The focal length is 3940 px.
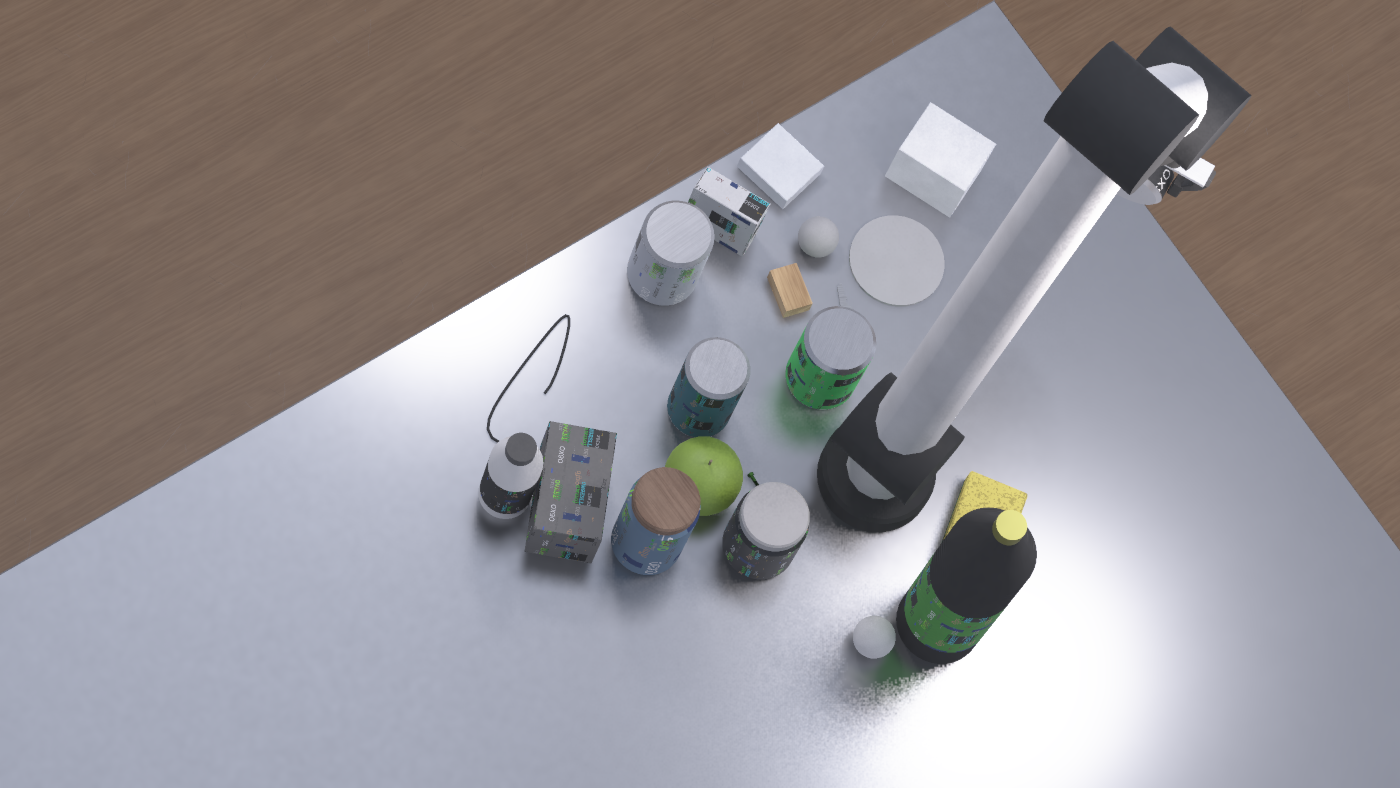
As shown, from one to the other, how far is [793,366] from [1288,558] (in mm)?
553

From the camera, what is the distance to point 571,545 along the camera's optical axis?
3.90 m

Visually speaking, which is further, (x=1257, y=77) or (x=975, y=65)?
(x=1257, y=77)

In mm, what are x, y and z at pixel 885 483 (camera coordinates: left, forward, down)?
(-183, 3894, 88)

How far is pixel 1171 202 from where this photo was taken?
5030mm

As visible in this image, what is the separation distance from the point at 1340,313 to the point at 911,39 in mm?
648

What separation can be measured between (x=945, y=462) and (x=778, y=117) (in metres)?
1.12

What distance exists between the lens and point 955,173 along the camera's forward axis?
13.390 feet

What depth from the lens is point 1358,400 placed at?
4.98 meters

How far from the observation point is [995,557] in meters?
3.72

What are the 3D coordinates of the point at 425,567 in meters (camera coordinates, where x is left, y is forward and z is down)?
(0.272, 3.913, 0.172)

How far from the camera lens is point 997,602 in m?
3.78

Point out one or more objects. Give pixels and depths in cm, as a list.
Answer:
- jar [766, 530]: 387.8 cm
- bottle [966, 584]: 375.1 cm

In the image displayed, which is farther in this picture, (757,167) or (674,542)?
(757,167)

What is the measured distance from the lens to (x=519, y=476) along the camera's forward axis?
3845mm

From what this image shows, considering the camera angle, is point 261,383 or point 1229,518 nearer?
point 1229,518

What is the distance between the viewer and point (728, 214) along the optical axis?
4.02 m

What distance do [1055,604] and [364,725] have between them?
71.6 centimetres
